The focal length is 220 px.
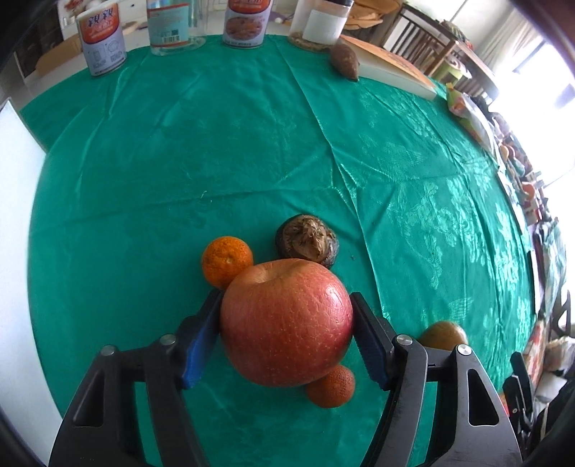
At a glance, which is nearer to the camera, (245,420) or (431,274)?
(245,420)

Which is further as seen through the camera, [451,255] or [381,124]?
[381,124]

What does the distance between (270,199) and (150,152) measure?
0.362ft

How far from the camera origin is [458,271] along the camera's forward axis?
0.191 m

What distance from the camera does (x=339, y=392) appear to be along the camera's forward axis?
0.108 m

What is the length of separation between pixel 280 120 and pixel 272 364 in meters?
0.197

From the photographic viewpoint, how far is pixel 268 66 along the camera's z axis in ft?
0.720

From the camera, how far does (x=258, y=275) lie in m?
0.096

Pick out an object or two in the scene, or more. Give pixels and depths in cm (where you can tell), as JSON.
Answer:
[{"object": "dark brown wrinkled fruit", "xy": [307, 244], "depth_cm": 13.2}, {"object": "sweet potato", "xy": [344, 60], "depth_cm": 22.6}, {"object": "jar", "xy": [321, 21]}, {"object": "clear bottle", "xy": [172, 25]}, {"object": "yellow-green fruit", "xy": [444, 336], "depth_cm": 12.8}, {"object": "tangerine", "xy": [226, 261], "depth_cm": 12.0}]

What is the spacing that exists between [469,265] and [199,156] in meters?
0.312

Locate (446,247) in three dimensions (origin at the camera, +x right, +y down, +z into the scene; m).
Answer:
(0.178, 0.011, 0.196)

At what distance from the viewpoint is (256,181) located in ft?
0.540

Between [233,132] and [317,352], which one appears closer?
[317,352]

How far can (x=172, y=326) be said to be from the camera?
121 millimetres

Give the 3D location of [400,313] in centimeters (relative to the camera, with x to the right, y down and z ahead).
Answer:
(9.7, 6.3, 16.0)

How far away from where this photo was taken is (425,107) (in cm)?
29.2

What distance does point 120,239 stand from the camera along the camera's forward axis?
0.128 m

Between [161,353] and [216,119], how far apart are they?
0.189 metres
